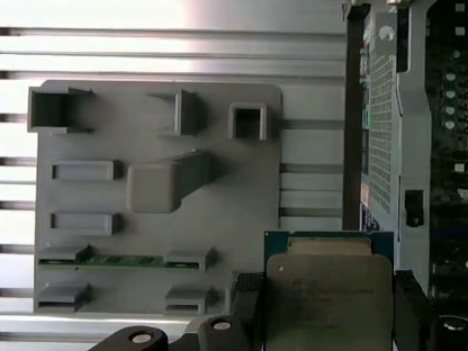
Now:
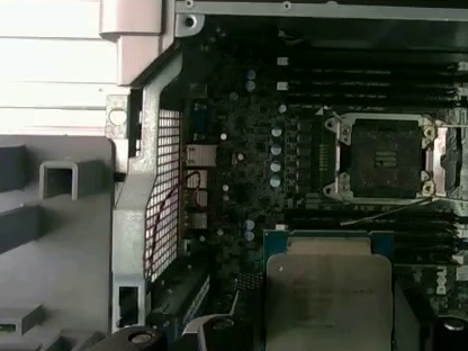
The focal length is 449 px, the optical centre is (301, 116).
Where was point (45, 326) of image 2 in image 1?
[217, 268]
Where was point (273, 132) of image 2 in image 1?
[448, 76]
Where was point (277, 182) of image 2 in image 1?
[452, 124]
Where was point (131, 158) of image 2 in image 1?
[399, 73]
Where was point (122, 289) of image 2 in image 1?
[407, 192]
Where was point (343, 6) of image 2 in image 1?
out of view
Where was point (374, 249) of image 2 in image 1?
on the gripper
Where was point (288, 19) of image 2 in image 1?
out of view
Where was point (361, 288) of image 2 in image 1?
moved
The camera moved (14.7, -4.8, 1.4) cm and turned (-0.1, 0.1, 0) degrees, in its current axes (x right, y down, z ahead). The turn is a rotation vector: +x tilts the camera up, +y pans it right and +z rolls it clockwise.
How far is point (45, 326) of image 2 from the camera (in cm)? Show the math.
Same point in image 1: (217, 268)
Lens distortion: small
With the camera's turn undone = (217, 268) rotated by (0.1, -0.1, 0) degrees = (216, 267)
Parallax in x = 216 - 45 = 171 px
Pixels from centre = 216 - 301 = -85 px
Depth = (focal length * move right - pixels from centre * move ahead) / parallax = (449 * 14.7 - (-85) * 1.4) / 171 = (6600.3 - (-119)) / 171 = 6719.3 / 171 = 39.3 cm
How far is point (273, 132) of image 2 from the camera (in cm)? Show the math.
Same point in image 1: (448, 76)
Lens distortion: small
With the camera's turn undone = (448, 76) rotated by (0.1, -0.1, 0) degrees = (447, 75)
Parallax in x = 447 - 273 = 174 px
Pixels from centre = 447 - 301 = 146 px
Depth = (focal length * move right - pixels from centre * move ahead) / parallax = (449 * 14.7 - 146 * 1.4) / 174 = (6600.3 - 204.4) / 174 = 6395.9 / 174 = 36.8 cm
